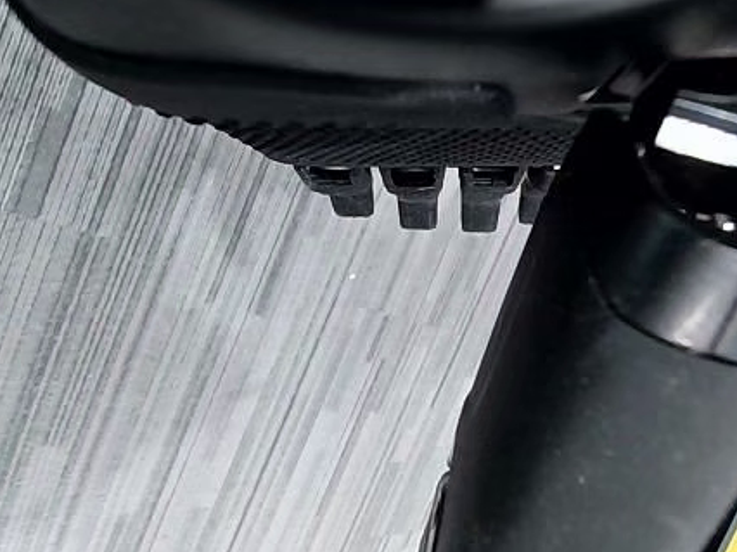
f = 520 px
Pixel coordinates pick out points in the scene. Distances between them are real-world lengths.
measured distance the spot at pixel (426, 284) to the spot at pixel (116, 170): 51 centimetres.
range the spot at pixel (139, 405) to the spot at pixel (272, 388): 18 centimetres.
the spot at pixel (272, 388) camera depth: 83 centimetres.
